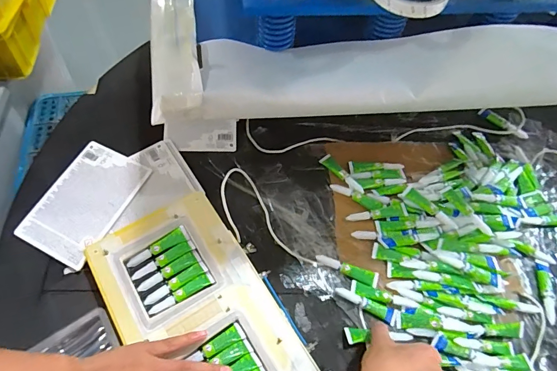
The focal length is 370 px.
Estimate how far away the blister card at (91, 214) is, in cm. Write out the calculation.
Edge pixels: (122, 154), (44, 254)
Real size ~ 18.0 cm
Size in pixels = sqrt((122 - 44)**2 + (254 - 154)**2) = 127 px
Distance = focal length * real size / size in pixels = 370 * 18.0 / 127 = 52.4 cm
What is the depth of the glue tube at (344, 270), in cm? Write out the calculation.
Edge pixels: (315, 258), (378, 281)
Real size ~ 8.8 cm
Size in pixels = sqrt((378 - 315)**2 + (281 - 258)**2) = 67 px
Distance = focal length * real size / size in pixels = 370 * 8.8 / 67 = 48.6 cm
